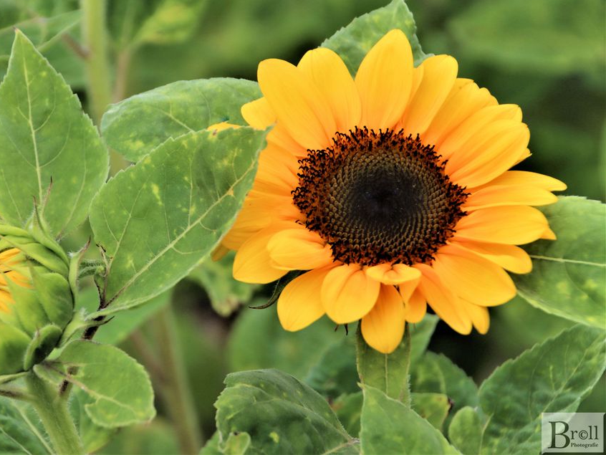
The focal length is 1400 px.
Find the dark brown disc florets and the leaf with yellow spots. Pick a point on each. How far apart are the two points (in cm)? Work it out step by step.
Dark brown disc florets: pixel (378, 197), depth ≈ 54.9 cm
Leaf with yellow spots: pixel (40, 145), depth ≈ 54.2 cm
Offset across the image ≈ 13.4 cm
Depth offset = 54.9 - 54.2 = 0.7 cm
Straight-line distance = sqrt(offset across the image^2 + depth offset^2) = sqrt(13.4^2 + 0.7^2) = 13.4 cm
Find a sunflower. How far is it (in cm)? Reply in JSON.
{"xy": [385, 193], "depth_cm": 55.2}
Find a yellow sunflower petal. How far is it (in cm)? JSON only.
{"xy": [385, 81], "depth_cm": 53.4}
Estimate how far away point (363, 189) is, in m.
0.554
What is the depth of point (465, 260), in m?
0.514
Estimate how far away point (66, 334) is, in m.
0.492
